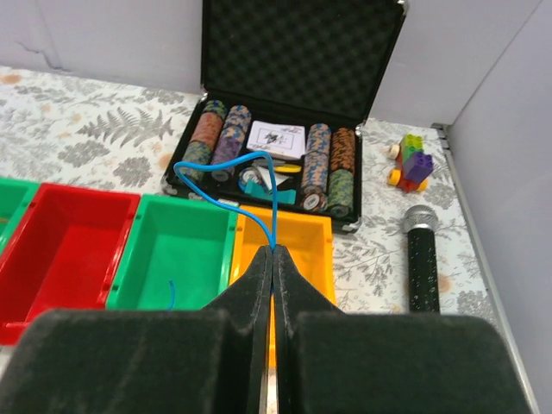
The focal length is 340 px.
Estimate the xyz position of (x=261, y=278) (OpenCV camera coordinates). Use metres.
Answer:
(-0.004, 0.021, 0.104)

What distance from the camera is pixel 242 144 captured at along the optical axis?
22.13 inches

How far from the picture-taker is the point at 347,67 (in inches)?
21.81

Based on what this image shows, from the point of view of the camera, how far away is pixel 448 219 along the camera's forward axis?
0.572 metres

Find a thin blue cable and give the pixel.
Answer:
(272, 216)

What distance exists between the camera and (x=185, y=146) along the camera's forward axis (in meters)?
0.537

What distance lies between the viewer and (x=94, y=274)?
0.433m

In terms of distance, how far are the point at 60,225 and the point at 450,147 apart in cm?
72.0

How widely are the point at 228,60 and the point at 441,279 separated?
0.488 meters

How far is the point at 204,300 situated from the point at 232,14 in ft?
1.405

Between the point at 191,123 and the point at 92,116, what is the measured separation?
18.3 cm

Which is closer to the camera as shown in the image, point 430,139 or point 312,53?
point 312,53

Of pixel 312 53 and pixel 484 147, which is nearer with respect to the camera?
pixel 312 53

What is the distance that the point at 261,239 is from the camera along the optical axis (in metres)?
0.474

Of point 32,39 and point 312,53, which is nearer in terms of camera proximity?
point 312,53

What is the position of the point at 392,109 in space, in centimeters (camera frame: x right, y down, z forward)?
(23.9, -20.9, 69.2)

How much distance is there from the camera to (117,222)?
1.492ft

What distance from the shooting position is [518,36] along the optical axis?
55.7 centimetres
